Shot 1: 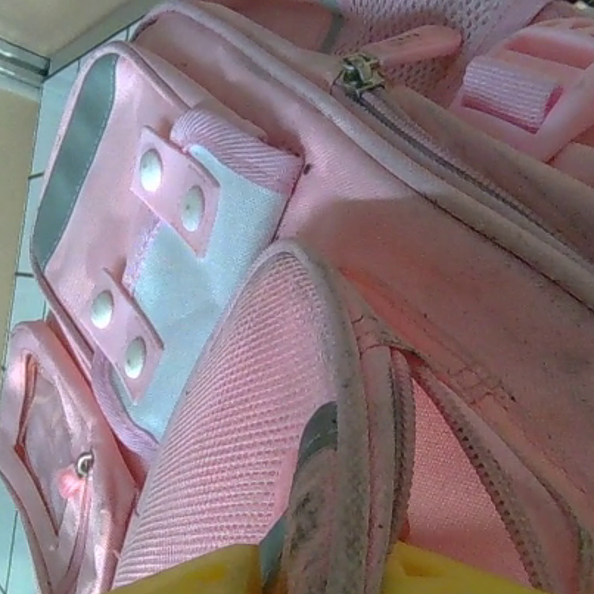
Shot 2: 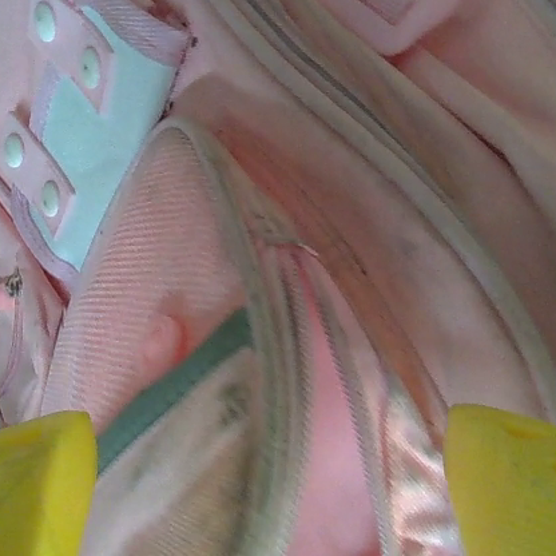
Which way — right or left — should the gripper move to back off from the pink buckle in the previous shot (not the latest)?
Left.
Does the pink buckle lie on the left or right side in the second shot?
Left.
